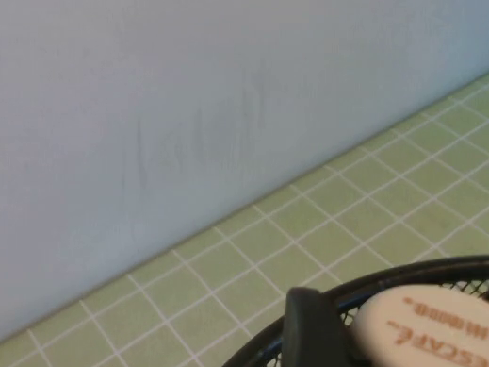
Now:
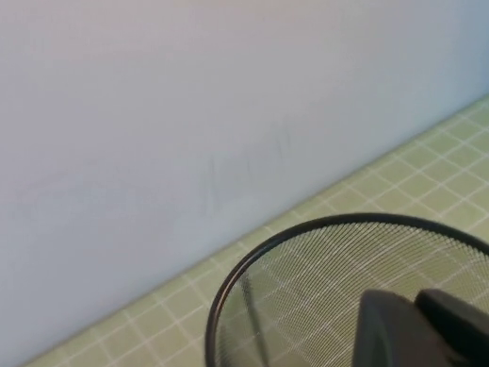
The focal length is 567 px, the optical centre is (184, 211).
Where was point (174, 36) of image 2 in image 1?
out of view
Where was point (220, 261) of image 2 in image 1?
[142, 281]
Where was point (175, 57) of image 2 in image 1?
out of view
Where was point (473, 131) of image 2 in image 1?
out of view
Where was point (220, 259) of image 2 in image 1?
[144, 278]
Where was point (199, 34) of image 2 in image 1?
out of view
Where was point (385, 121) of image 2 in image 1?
[397, 80]
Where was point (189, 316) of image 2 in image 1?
out of view
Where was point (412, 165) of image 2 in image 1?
[423, 148]
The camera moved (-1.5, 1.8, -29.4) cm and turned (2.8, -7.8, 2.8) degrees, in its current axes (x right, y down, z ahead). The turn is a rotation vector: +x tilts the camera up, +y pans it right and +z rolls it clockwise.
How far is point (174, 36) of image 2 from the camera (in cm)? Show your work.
Same point in image 1: out of view, so can't triangulate
Depth ~ 54.5 cm
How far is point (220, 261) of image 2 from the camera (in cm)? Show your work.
Same point in image 1: (142, 281)
Lens distortion: small
Without the rotation = (142, 281) rotated by (-2.8, 7.8, -2.8) degrees = (223, 309)
Shift in y = 309 - 261 = 48 px
Pixels from centre = 309 - 211 = 98 px
Depth = (focal length * move down - pixels from centre * move ahead) / shift = (567 * 1.8 - 98 * (-29.4)) / 48 = (1020.6 - (-2881.2)) / 48 = 3901.8 / 48 = 81.3 cm
